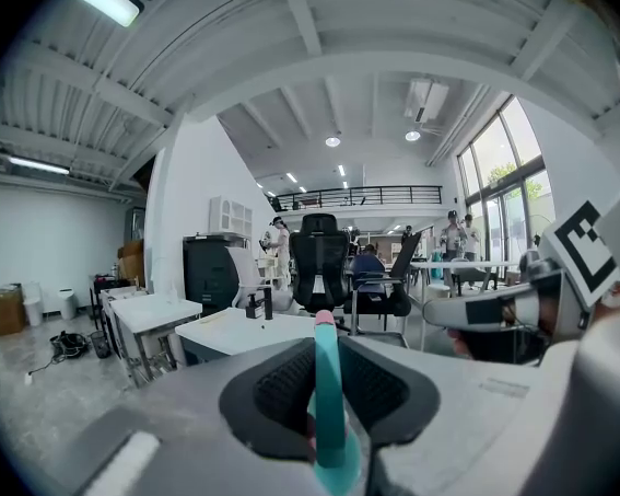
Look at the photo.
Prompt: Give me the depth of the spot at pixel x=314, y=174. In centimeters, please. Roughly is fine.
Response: 628 centimeters.

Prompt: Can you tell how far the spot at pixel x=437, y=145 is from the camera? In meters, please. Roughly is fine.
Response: 4.12 meters.

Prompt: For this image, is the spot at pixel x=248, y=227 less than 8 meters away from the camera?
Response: Yes.

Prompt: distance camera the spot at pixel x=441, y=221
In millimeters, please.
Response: 4776 millimeters.

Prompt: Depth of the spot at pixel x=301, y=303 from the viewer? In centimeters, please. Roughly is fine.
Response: 140 centimeters.

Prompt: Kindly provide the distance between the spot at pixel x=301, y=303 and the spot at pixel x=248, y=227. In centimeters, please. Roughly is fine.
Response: 273 centimeters.

